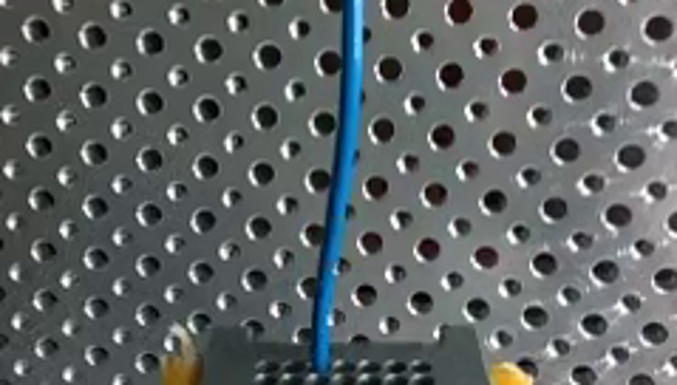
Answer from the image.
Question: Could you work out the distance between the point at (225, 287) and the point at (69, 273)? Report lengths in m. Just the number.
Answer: 0.060

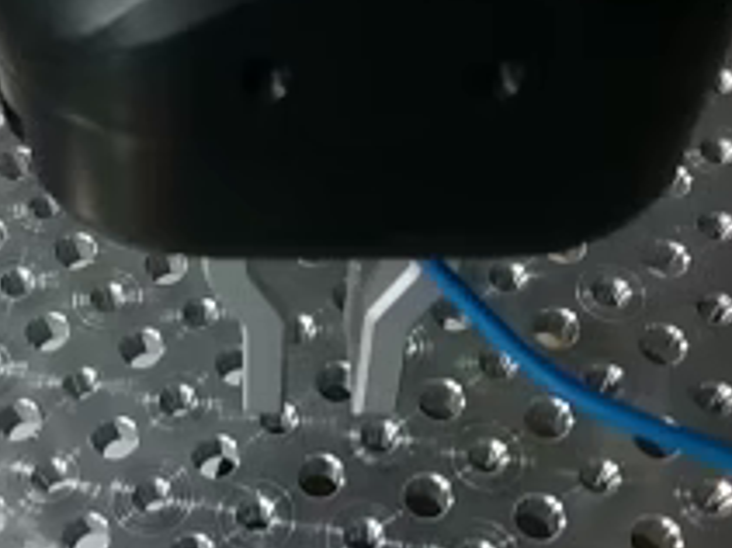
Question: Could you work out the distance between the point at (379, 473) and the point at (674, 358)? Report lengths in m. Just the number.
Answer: 0.063

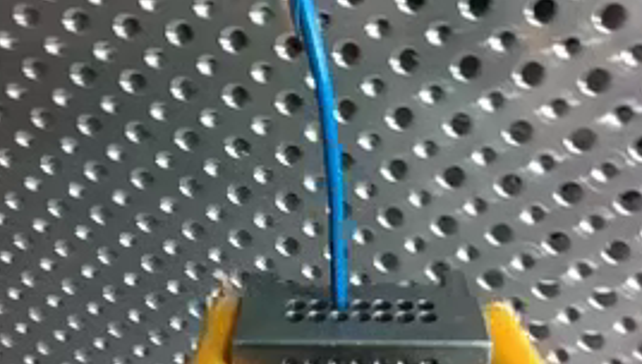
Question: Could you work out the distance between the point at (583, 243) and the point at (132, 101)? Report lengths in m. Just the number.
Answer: 0.173

